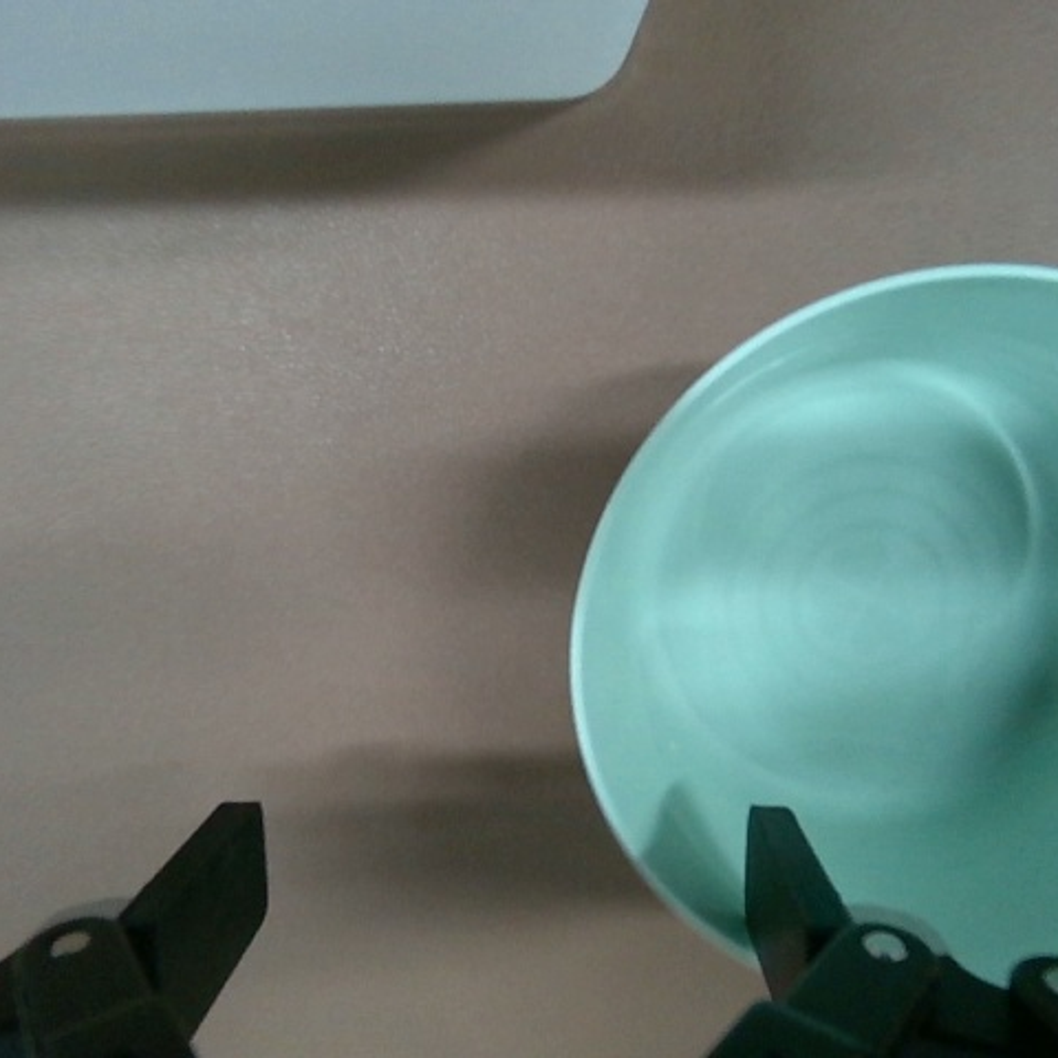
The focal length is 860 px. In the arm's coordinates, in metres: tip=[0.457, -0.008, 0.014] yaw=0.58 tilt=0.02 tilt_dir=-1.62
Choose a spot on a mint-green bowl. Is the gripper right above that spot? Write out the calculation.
Mint-green bowl: at (920, 578)
Spot straight below the gripper: (511, 817)
Offset right in the picture ≈ 0.086 m
Offset up in the picture ≈ 0.050 m
Picture right, in the arm's axes = (cos(yaw), sin(yaw)) = (cos(0.58), sin(0.58)) = (0.836, 0.548)
Picture up, in the arm's axes = (-sin(yaw), cos(yaw)) = (-0.548, 0.836)
Move = offset right * picture right + offset up * picture up = 0.086 * (0.836, 0.548) + 0.050 * (-0.548, 0.836) = (0.044, 0.089) m
Goal = tip + move = (0.457, -0.008) + (0.044, 0.089) = (0.501, 0.081) m
Distance to move = sqrt(0.044^2 + 0.089^2) = 0.099 m
Lined up (within 0.02 m)? 0.099 >= 0.02, so no
